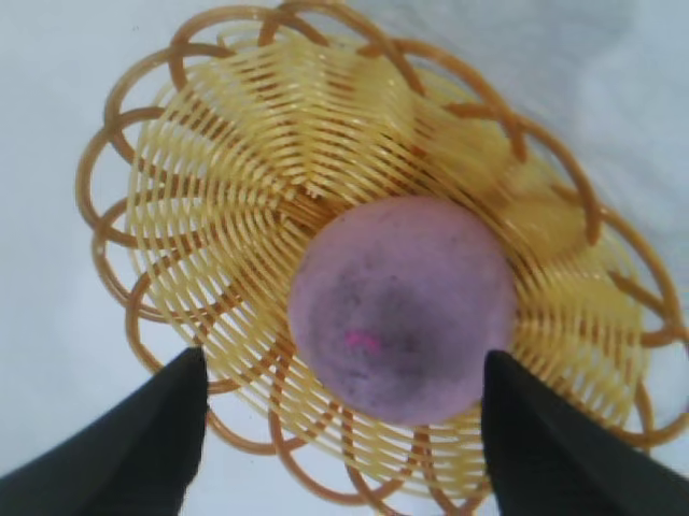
Query: Please report the distance between the lens and the surface at (363, 389). Report lengths in cm. Leave out the unit.
Result: 13.3
Query: which of the basket at (216, 192) and the point at (404, 305) does the camera see from farther away
Result: basket
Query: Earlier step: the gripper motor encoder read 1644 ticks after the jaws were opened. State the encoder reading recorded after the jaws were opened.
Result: The encoder read 1644 ticks.
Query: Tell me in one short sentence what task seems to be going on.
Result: The gripper seems to be either picking the rounded item out of the basket or placing it there.
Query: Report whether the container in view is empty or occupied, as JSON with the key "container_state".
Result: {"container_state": "occupied"}
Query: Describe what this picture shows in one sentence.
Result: A rounded pinkish-purple item with a small bright pink mark sits in a yellow woven basket with a looped brown rim on a pale surface, with two dark blurry gripper tips at the bottom edge.
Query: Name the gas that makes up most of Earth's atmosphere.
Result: Nitrogen
